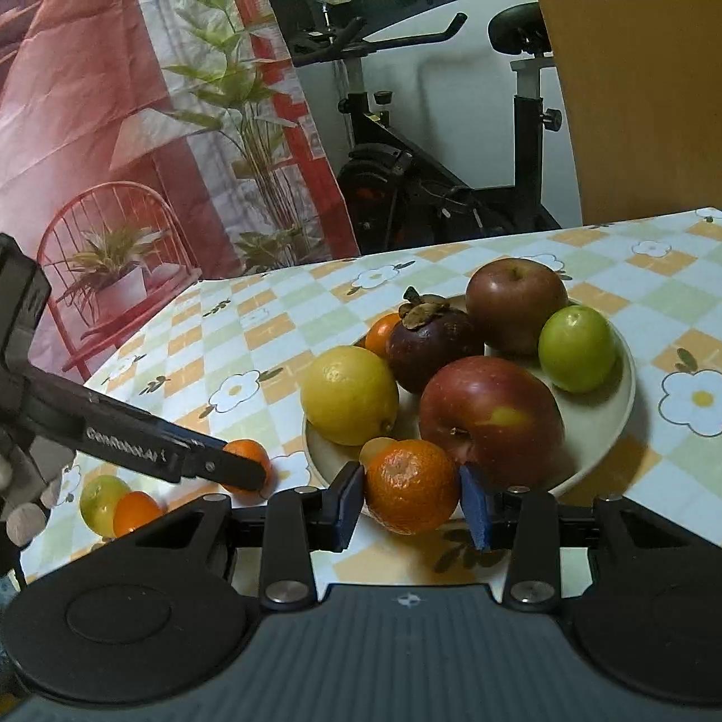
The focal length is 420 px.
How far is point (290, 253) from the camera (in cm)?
113.5
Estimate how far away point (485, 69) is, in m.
0.976
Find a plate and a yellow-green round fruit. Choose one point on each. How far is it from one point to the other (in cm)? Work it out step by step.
Plate: at (594, 418), depth ≈ 20.1 cm
Yellow-green round fruit: at (348, 390), depth ≈ 21.5 cm
Gap across the image ≈ 12.8 cm
Depth gap = 21.5 - 20.1 = 1.4 cm
Distance = √(gap across the image² + depth gap²) = √(12.8² + 1.4²) = 12.9 cm
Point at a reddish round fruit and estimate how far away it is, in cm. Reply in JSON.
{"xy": [136, 509], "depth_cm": 21.2}
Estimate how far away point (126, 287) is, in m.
0.845
